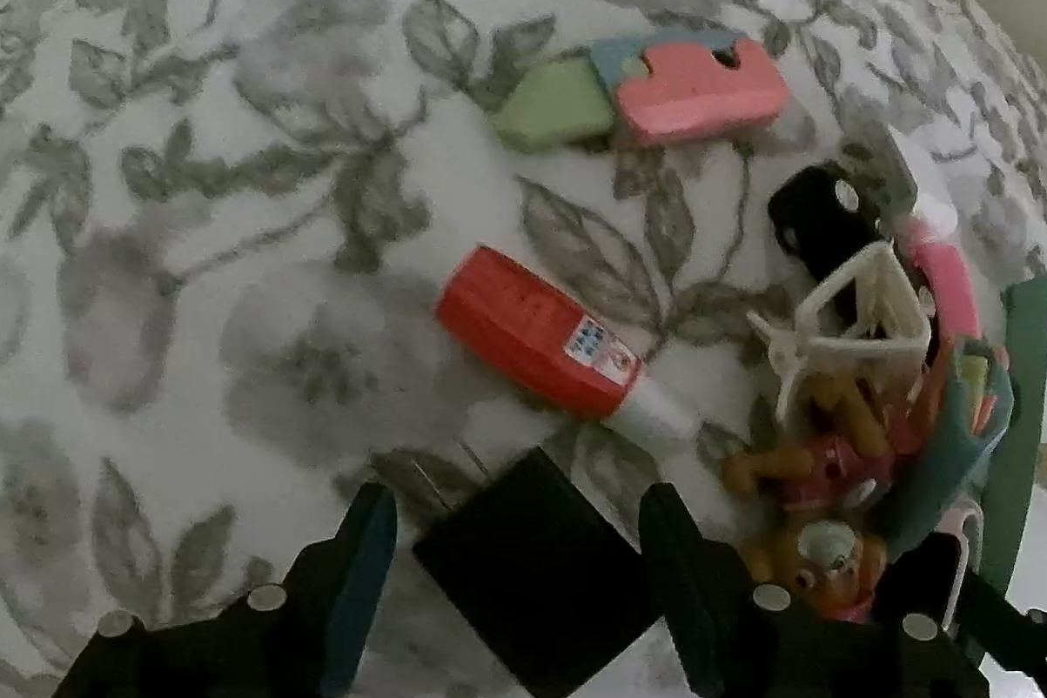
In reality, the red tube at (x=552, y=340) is 2.3 cm wide.
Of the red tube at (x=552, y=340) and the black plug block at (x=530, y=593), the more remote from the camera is the red tube.
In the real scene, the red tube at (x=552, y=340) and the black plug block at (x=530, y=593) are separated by 5.9 cm, point to point.
